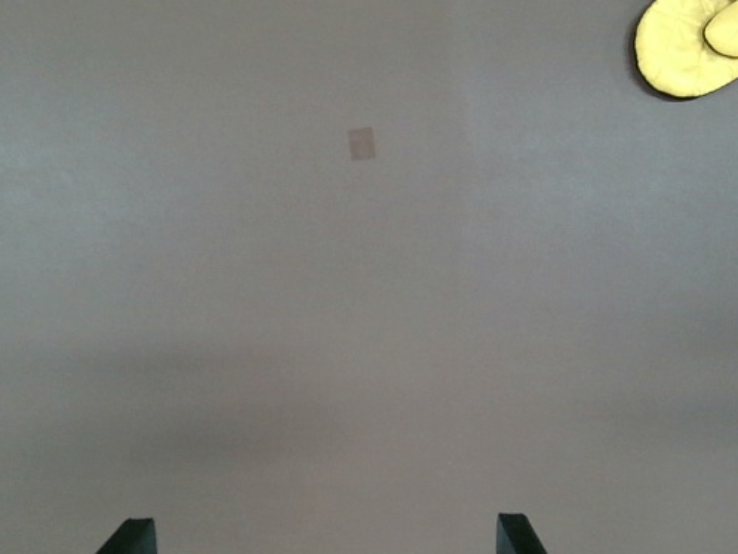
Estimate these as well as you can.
<question>Tell me how far into the scene pixel x=587, y=411 sits, measured from the camera.</question>
<answer>570 millimetres</answer>
<question>What's the camera's distance to pixel x=627, y=128?</question>
<answer>553 millimetres</answer>
<question>How far into the scene is pixel x=268, y=495, counting from the camera?</question>
<answer>583 millimetres</answer>
<question>If I'm looking through this camera, how far away is pixel x=488, y=79?</question>
<answer>554 millimetres</answer>
<question>If I'm looking through this camera, how far away is pixel x=171, y=430?</question>
<answer>582 millimetres</answer>
<question>What is the true 3D distance from pixel x=268, y=495 to pixel x=488, y=79?</question>
<answer>468 millimetres</answer>
<question>camera to pixel x=236, y=366 distance pls</question>
<answer>576 millimetres</answer>
<question>From where this photo was taken, how far away is pixel x=197, y=520?</question>
<answer>587 millimetres</answer>
